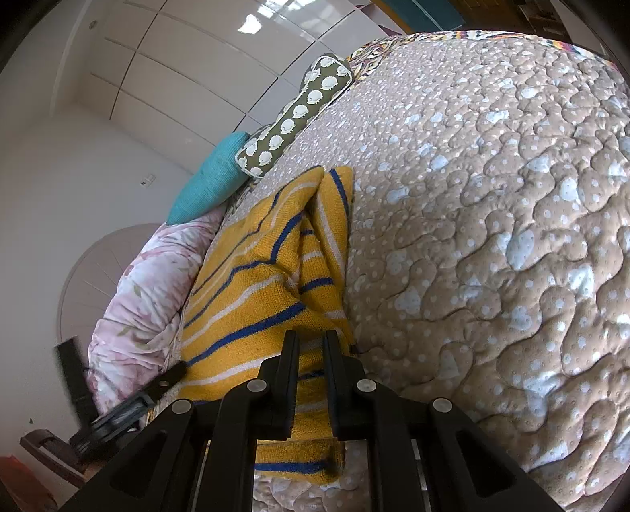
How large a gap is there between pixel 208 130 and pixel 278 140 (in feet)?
5.74

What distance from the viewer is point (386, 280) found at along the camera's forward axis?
0.13 m

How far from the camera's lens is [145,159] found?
1852mm

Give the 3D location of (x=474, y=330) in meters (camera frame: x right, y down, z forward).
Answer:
(0.062, 0.028, 0.078)

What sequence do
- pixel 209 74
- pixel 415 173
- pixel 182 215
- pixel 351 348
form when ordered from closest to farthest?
pixel 351 348, pixel 415 173, pixel 182 215, pixel 209 74

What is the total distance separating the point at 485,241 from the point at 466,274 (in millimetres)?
18

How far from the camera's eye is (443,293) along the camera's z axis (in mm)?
98

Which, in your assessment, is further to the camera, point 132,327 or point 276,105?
point 276,105

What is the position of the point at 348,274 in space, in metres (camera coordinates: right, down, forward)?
(0.021, 0.012, 0.158)

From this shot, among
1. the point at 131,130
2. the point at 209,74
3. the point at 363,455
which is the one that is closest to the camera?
the point at 363,455

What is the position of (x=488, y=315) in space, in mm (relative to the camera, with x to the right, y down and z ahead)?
(67, 22, 76)

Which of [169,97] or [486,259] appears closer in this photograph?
[486,259]

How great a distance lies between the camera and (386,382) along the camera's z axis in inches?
3.79

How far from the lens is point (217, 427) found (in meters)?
0.05

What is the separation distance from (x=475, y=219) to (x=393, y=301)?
59mm

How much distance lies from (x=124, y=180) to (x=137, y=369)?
6.047 feet

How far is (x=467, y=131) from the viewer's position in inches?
5.06

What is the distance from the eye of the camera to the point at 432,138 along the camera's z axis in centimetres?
15.7

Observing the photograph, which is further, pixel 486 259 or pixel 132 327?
pixel 132 327

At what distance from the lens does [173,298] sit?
0.68 metres

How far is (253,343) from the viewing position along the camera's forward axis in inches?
5.40

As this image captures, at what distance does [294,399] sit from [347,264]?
10.5 cm

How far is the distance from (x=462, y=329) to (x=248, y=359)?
0.394ft
